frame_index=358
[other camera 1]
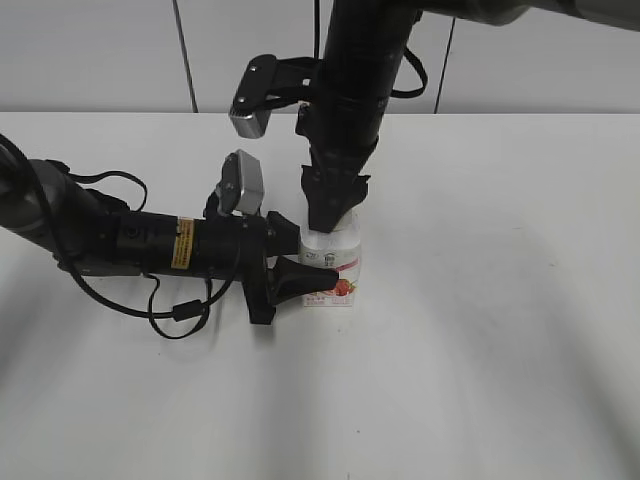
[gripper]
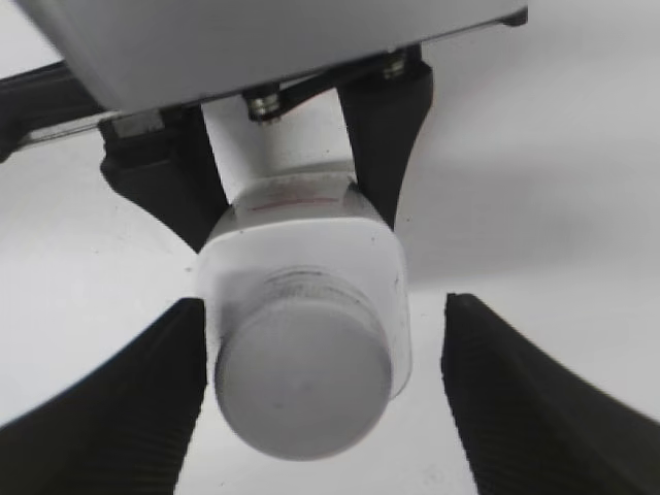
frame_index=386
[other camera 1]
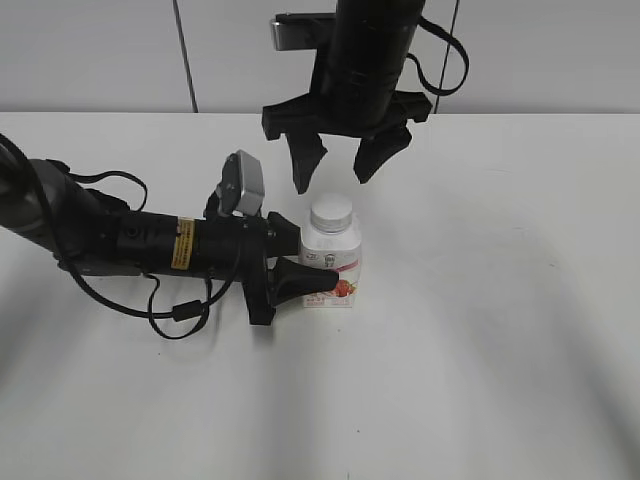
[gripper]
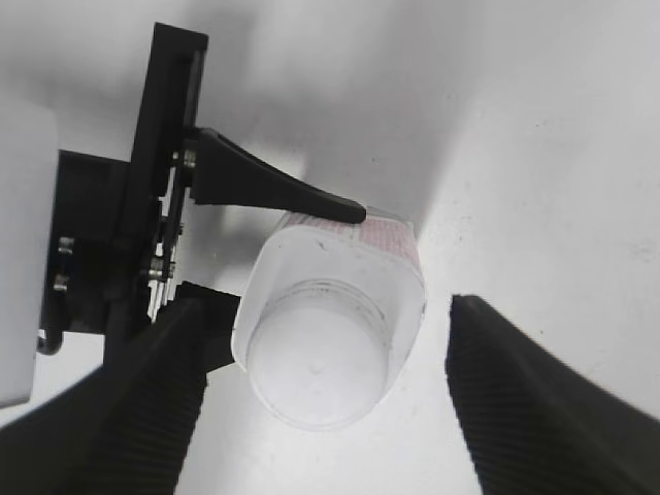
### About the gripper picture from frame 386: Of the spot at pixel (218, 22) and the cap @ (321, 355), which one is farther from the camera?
The spot at pixel (218, 22) lies farther out.

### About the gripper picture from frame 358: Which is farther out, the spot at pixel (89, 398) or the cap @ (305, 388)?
The cap @ (305, 388) is the farther one.

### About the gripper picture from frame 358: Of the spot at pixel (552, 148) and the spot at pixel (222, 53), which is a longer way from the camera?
It's the spot at pixel (552, 148).

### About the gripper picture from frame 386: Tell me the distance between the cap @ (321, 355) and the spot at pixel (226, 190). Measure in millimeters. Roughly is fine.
My estimate is 75 mm.

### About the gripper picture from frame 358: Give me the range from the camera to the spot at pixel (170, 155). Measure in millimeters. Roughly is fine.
The depth is 138 mm.

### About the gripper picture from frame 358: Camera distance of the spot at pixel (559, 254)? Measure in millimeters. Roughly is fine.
It's about 231 mm away.

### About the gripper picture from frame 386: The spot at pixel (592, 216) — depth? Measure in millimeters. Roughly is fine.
Roughly 237 mm.

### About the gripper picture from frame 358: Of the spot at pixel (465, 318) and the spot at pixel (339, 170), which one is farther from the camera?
The spot at pixel (339, 170) sits farther back.

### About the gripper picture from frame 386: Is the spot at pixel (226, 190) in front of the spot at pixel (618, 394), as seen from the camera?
yes

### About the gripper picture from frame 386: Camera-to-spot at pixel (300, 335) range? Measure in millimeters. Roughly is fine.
133 mm.

